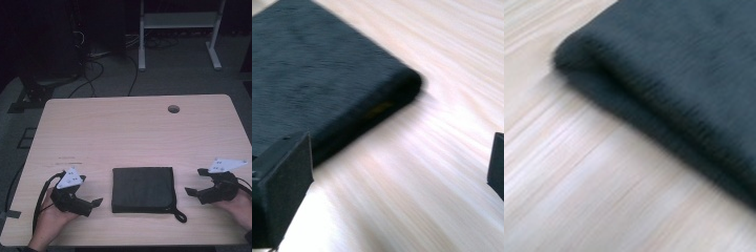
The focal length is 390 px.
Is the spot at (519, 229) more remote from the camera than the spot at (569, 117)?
No
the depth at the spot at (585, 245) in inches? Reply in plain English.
Its depth is about 5.8 in.
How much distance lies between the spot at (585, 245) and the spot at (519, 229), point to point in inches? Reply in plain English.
That's roughly 1.1 in.
